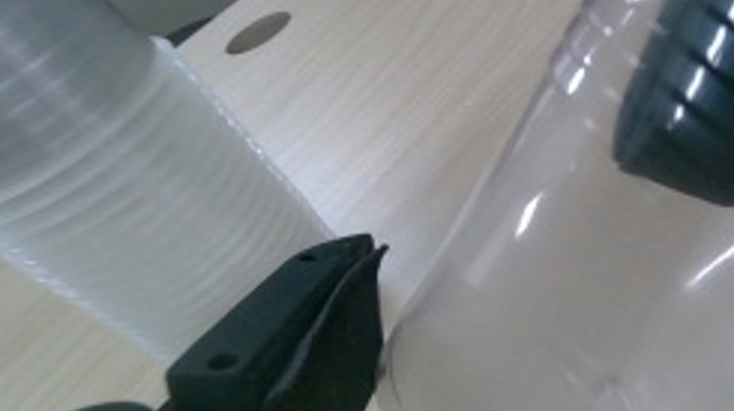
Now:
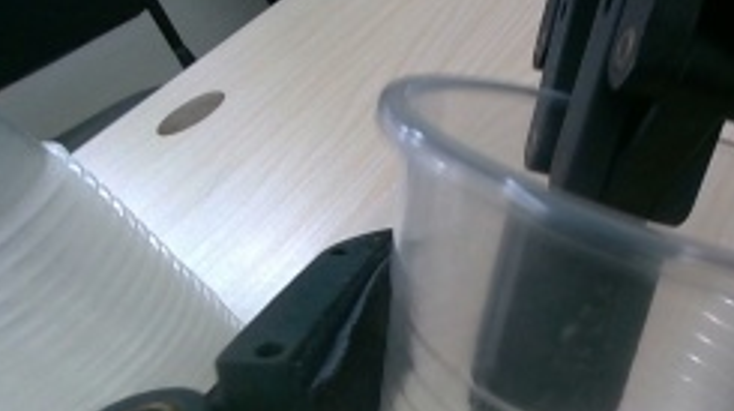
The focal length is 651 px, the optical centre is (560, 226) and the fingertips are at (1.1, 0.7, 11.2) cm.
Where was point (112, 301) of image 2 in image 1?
[214, 195]
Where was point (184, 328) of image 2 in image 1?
[277, 227]
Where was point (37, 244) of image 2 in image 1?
[148, 134]
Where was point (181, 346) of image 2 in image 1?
[275, 244]
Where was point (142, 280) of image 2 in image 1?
[240, 177]
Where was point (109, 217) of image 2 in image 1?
[210, 114]
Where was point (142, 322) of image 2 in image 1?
[240, 217]
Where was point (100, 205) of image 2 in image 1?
[202, 102]
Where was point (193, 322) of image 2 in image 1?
[285, 222]
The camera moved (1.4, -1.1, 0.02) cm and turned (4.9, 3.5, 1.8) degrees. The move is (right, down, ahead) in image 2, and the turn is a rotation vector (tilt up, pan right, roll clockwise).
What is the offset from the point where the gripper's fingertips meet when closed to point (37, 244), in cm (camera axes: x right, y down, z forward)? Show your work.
Match in image 1: (148, 134)
Lens distortion: small
Without the rotation = (148, 134) rotated by (-4.9, -3.5, -1.8) degrees = (92, 202)
Shift in x = 92 - 37 = 55 px
Pixels from centre = 92 - 560 = -468 px
Depth = (focal length × move right - pixels from centre × move ahead) / shift = (651 × 1.4 - (-468) × 0.02) / 55 = (911.4 - (-9.36)) / 55 = 920.76 / 55 = 16.7 cm
Right of the camera ≈ -13.6 cm
Down from the camera ≈ 0.5 cm
From the fingertips = (right, down, depth) - fingertips = (-13.6, 0.5, 16.7) - (1.1, 0.7, 11.2) = (-14.7, -0.2, 5.5) cm
Would the fingertips close on that exact spot? no
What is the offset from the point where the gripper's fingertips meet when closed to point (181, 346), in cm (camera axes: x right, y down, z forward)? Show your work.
Match in image 1: (275, 244)
Lens distortion: small
Without the rotation = (275, 244) rotated by (-4.9, -3.5, -1.8) degrees = (226, 311)
Shift in x = 226 - 181 = 45 px
Pixels from centre = 226 - 560 = -334 px
Depth = (focal length × move right - pixels from centre × move ahead) / shift = (651 × 1.4 - (-334) × 0.02) / 45 = (911.4 - (-6.68)) / 45 = 918.08 / 45 = 20.4 cm
Right of the camera = (x - centre x) × depth / focal length = (181 - 560) × 20.4 / 651 = -11.9 cm
Down from the camera = (y - centre y) × depth / focal length = (346 - 226) × 20.4 / 651 = 3.8 cm
From the fingertips = (right, down, depth) - fingertips = (-11.9, 3.8, 20.4) - (1.1, 0.7, 11.2) = (-13.0, 3.1, 9.2) cm
Would the fingertips close on that exact spot? no
